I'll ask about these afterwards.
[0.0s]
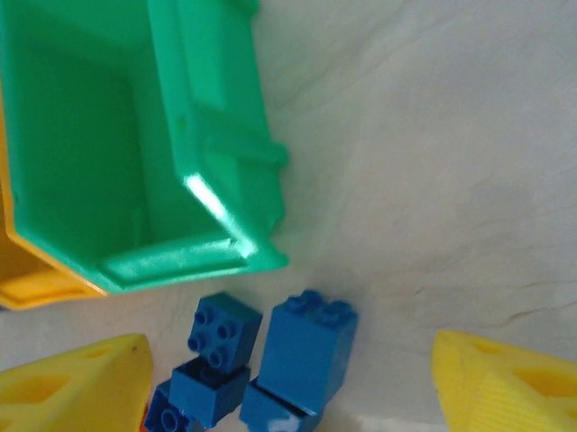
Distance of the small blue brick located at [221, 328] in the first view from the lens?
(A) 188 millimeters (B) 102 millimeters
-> (A) 188 millimeters
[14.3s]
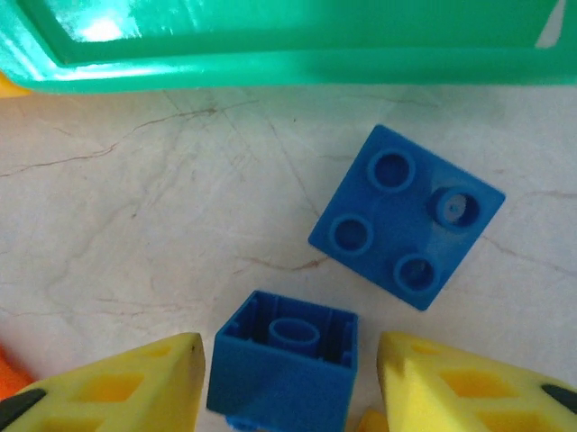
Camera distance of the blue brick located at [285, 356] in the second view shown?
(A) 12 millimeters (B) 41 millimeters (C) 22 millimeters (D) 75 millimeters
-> (D) 75 millimeters
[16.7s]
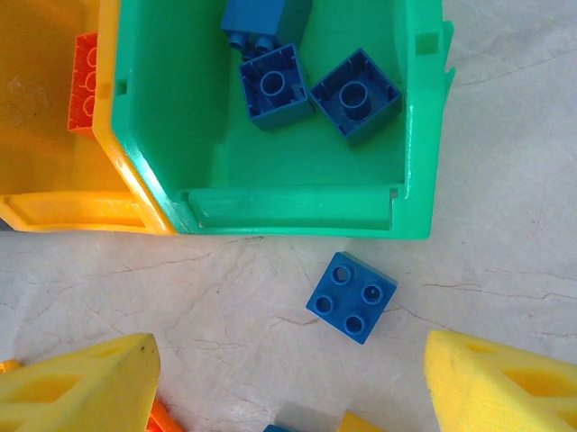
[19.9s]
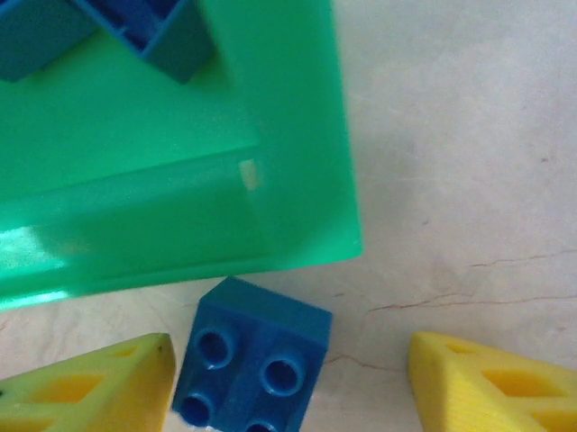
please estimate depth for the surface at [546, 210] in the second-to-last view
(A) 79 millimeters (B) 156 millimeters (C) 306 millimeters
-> (B) 156 millimeters
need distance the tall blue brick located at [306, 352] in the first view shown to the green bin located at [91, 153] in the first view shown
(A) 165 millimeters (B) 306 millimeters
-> (A) 165 millimeters
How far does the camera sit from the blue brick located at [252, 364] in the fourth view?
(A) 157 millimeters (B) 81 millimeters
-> (B) 81 millimeters
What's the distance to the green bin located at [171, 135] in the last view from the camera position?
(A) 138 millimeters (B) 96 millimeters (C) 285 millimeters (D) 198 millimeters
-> (B) 96 millimeters
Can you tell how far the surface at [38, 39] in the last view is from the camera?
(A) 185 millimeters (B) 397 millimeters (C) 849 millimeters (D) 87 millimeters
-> (D) 87 millimeters
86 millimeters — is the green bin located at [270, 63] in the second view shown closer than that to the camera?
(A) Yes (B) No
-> (A) Yes
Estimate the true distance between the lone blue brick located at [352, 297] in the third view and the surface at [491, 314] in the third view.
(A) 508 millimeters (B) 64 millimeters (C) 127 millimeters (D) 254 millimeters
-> (B) 64 millimeters
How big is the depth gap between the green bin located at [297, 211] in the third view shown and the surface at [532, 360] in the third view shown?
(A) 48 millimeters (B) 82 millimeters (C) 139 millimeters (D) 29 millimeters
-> (B) 82 millimeters
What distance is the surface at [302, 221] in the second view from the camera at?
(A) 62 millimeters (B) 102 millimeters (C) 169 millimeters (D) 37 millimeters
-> (B) 102 millimeters
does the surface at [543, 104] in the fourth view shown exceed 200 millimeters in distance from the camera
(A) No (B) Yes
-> (A) No
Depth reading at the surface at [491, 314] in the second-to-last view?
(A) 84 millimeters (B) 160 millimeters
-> (B) 160 millimeters
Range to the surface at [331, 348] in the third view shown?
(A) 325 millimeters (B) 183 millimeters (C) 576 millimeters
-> (B) 183 millimeters
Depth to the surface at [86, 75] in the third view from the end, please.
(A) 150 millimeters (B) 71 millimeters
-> (B) 71 millimeters
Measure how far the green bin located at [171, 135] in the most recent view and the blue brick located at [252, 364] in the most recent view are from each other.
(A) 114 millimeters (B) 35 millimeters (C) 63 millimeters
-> (C) 63 millimeters
